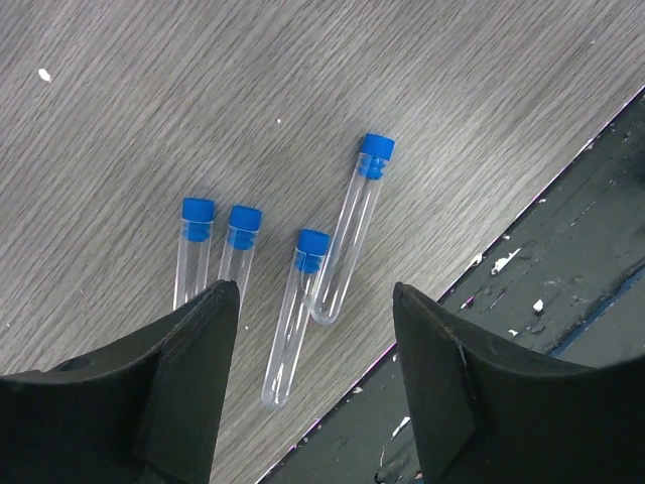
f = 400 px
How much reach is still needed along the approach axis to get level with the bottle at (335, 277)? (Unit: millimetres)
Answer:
~21 millimetres
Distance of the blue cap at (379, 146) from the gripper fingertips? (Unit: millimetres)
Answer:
~64 millimetres
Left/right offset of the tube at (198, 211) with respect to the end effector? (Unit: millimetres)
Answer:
Left: 47 millimetres
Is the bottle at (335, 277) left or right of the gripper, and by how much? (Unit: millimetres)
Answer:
Right: 9 millimetres
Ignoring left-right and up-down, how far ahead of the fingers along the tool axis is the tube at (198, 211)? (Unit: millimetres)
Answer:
~32 millimetres
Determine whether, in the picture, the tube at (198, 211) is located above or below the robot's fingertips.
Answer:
Above
